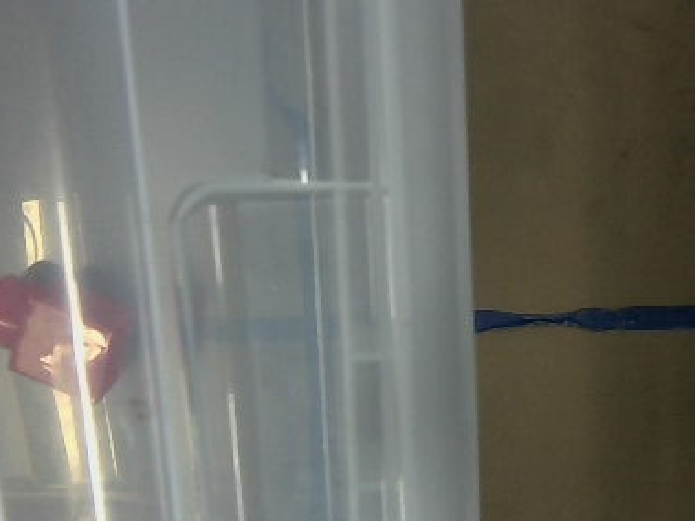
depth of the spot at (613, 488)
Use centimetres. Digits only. 34.9
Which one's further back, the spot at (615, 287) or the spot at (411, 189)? spot at (615, 287)
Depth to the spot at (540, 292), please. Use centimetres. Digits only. 33.8
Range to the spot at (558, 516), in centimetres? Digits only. 35.4
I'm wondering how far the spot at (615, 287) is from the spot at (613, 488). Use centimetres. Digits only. 8.8
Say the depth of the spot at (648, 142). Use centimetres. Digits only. 32.1
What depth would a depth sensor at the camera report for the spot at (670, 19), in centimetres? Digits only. 31.2
